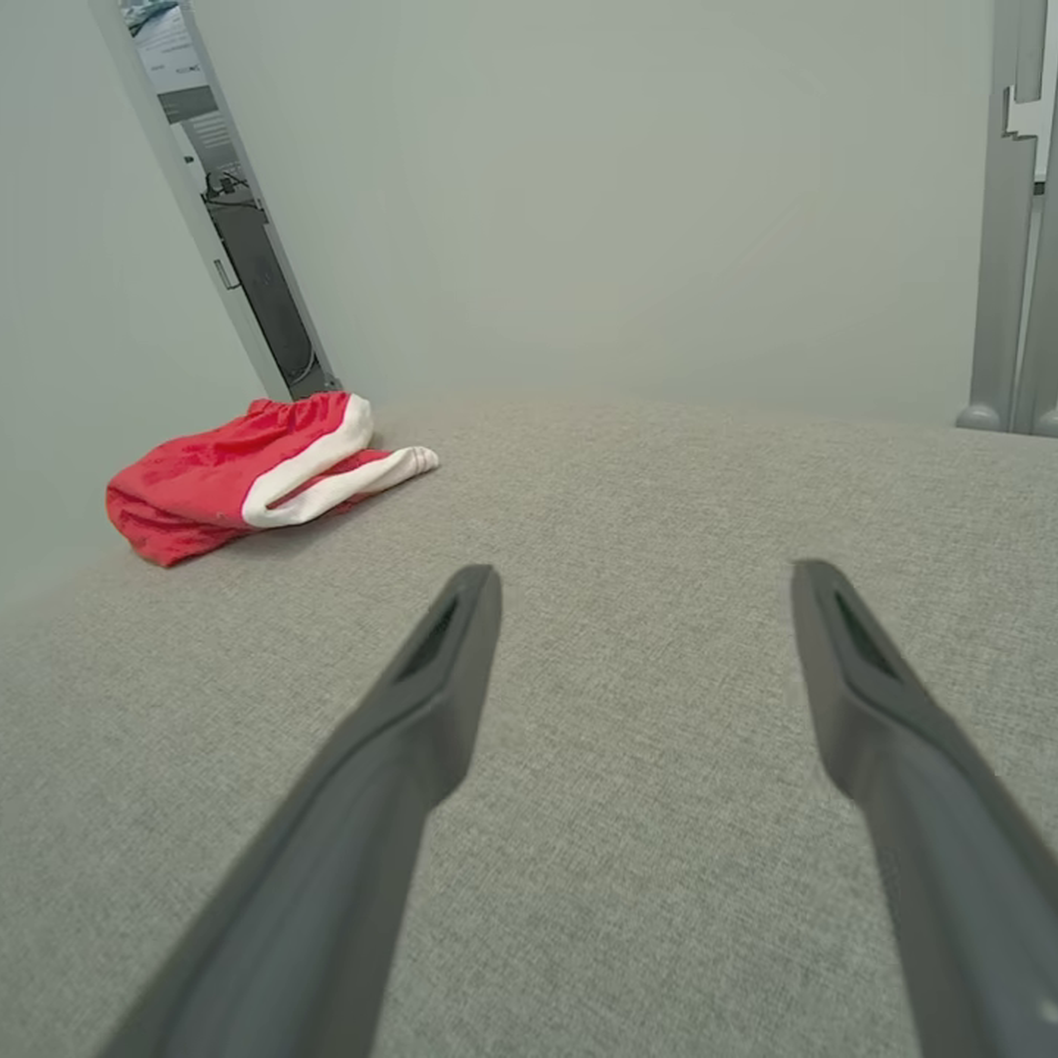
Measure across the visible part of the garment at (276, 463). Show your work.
Physical size ≈ 16.4 cm
Edges: (114, 526), (372, 427)
Size in pixels = √((372 − 114)² + (526 − 427)²) = 276 px
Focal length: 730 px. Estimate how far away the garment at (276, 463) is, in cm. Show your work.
Depth = focal length × physical size ÷ size in pixels = 730 × 16.4 ÷ 276 = 43.4 cm
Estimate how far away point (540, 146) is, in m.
0.77
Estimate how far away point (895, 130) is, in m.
0.59
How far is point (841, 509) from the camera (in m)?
0.33
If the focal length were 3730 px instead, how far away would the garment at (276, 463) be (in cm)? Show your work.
Depth = focal length × physical size ÷ size in pixels = 3730 × 16.4 ÷ 276 = 221.6 cm
